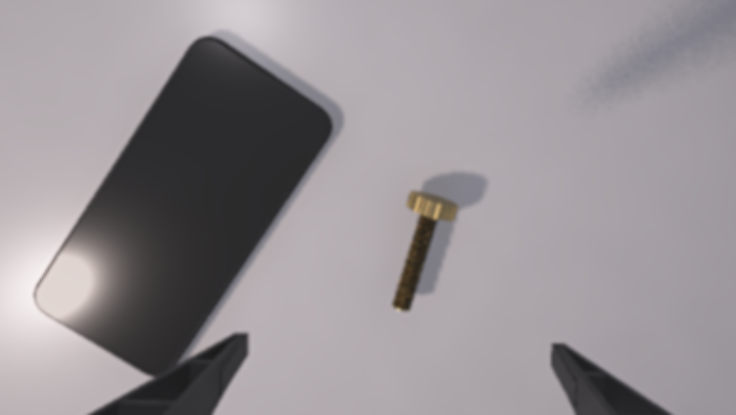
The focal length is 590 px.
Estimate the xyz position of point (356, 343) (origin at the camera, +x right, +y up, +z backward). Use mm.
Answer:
(-5, -68, -303)

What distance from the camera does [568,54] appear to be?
0.27 metres

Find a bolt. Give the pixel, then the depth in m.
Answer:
(420, 243), 0.275 m

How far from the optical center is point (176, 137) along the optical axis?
27.8 cm

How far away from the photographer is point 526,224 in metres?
0.29

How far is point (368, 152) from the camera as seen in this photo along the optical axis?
28.4 centimetres

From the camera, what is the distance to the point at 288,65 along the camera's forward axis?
0.910 ft

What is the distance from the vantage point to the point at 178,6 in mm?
275

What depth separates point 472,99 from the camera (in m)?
0.28

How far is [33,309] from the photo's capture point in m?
0.31

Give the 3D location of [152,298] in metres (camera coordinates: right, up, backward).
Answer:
(-0.102, -0.043, -0.294)

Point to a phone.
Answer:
(182,207)

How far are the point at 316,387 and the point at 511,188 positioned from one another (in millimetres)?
141

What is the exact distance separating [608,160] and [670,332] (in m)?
0.10
